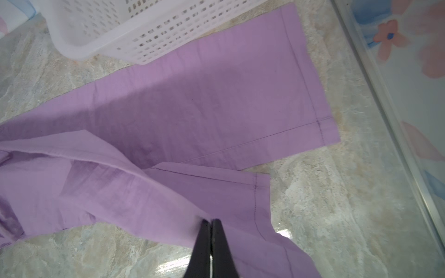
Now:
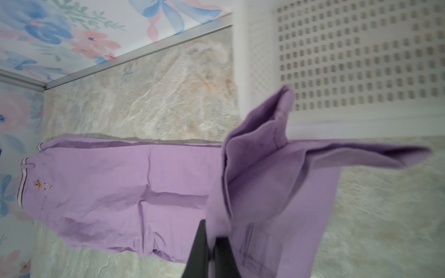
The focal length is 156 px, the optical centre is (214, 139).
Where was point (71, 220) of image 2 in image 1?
out of view
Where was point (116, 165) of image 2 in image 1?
out of view
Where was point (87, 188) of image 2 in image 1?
out of view
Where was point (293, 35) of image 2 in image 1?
out of view
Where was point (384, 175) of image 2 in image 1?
[231, 80]
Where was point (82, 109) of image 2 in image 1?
out of view
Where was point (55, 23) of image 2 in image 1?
out of view
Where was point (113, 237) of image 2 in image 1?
out of view
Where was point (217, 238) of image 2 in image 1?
on the gripper
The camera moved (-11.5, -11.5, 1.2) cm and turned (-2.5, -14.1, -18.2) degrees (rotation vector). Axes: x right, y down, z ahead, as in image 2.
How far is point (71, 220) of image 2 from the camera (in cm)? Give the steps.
Same point in image 1: out of view, so can't triangulate
Estimated depth ≈ 43.6 cm
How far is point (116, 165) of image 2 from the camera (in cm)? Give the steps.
Same point in image 1: out of view, so can't triangulate
Estimated depth ≈ 40.4 cm
